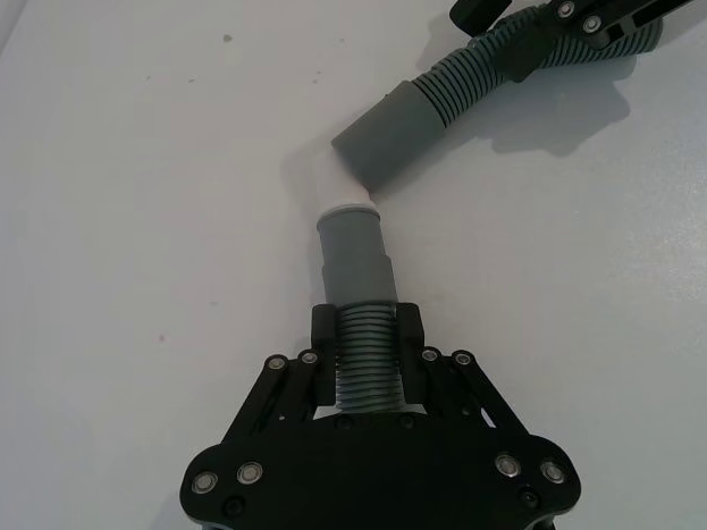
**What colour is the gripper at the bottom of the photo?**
The gripper is black.

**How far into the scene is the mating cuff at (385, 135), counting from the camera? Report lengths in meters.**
0.190

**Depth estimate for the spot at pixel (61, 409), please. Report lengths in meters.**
0.241

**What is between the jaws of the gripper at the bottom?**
A ribbed hose

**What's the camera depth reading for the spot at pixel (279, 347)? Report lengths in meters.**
0.211

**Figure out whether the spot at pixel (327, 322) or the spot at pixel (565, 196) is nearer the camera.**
spot at pixel (327, 322)

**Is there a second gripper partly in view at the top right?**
Yes, part of another gripper can be seen at the top right.

